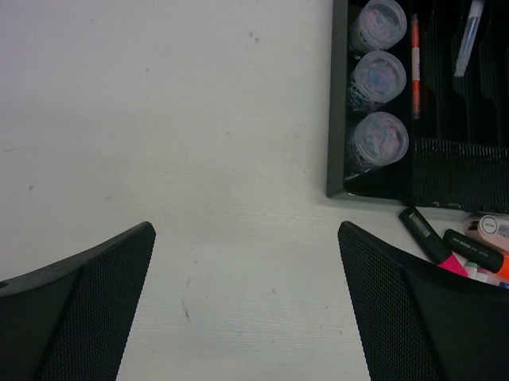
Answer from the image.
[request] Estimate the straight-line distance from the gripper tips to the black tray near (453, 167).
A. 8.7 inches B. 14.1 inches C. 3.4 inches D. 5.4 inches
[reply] B
